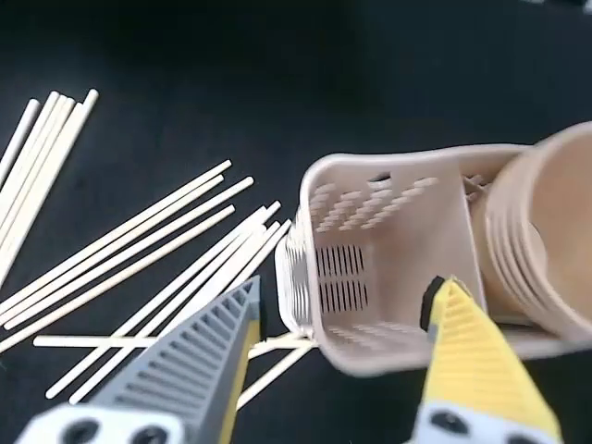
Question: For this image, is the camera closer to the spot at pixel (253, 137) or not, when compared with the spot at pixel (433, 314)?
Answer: No.

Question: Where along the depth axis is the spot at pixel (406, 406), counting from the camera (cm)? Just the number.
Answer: 29.9

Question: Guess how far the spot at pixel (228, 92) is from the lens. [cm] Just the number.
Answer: 29.5

